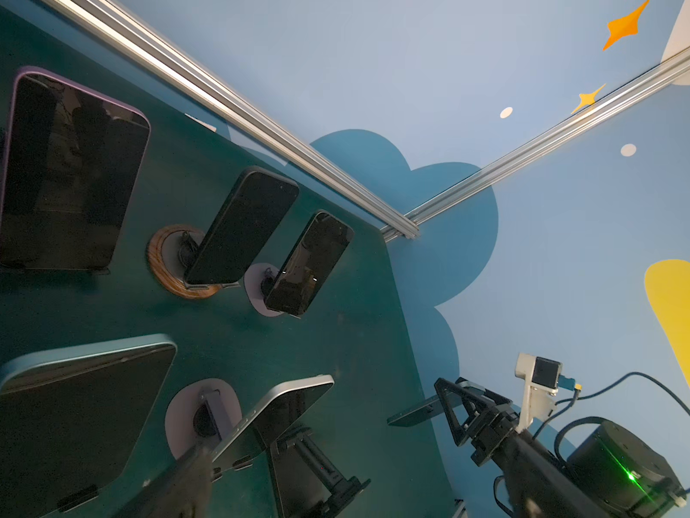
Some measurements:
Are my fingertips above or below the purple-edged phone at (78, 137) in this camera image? Below
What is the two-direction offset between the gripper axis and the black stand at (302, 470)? 7.2 cm left, 29.3 cm down
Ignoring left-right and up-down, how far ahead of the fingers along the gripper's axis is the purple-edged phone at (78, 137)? 16.3 cm
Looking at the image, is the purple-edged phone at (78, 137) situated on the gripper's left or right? Left
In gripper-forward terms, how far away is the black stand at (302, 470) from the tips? 18.7 cm
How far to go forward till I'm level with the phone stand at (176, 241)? 27.6 cm
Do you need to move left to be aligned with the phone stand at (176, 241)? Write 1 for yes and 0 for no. 1
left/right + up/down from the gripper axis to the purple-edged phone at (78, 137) 19.0 cm left, 8.5 cm up
